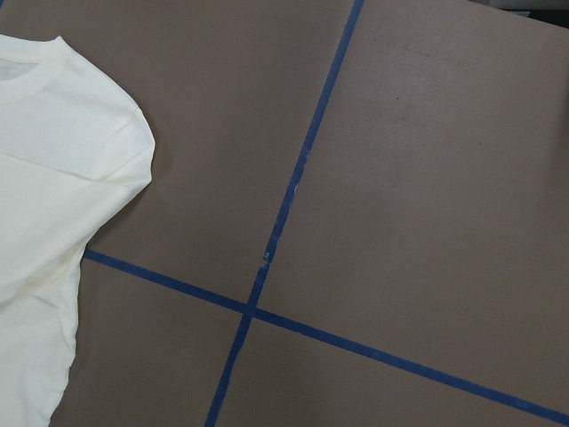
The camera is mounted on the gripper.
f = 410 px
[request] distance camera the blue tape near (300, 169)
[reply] 43.9 cm
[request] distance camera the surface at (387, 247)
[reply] 42.4 cm
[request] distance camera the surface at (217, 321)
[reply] 41.7 cm
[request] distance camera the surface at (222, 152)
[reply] 44.5 cm
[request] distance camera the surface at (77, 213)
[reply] 43.9 cm
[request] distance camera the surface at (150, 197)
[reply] 44.0 cm
